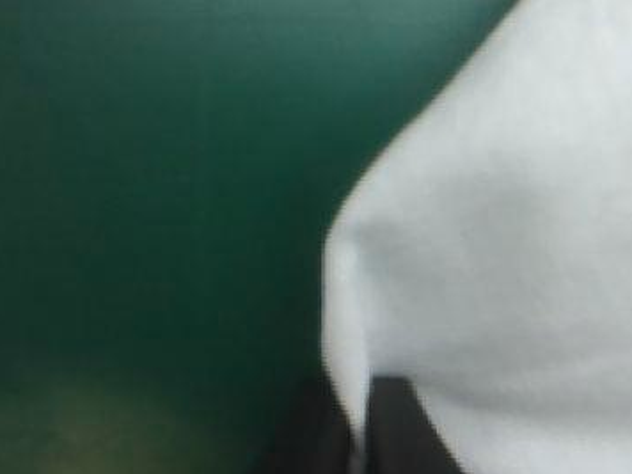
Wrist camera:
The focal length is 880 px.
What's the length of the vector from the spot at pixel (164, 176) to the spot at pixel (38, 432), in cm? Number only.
3.8
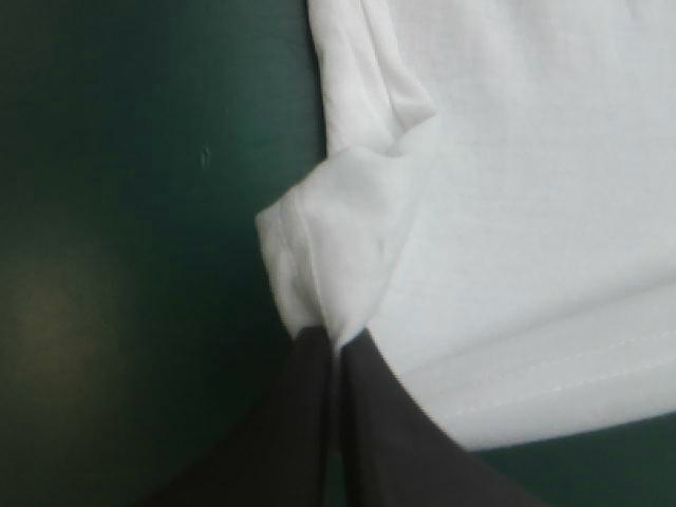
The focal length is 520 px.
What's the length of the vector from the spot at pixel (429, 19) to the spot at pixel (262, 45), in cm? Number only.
5.5
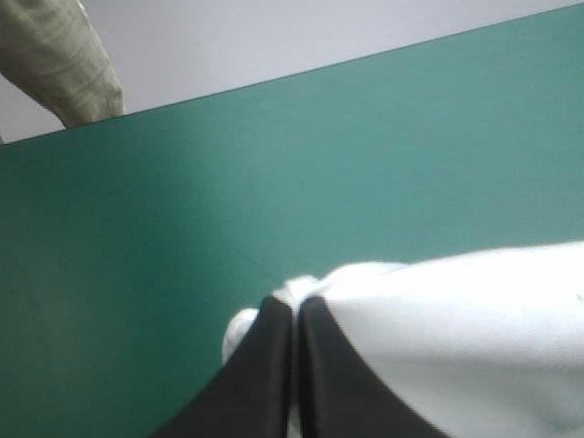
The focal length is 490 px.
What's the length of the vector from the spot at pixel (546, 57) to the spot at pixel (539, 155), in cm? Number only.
17.5
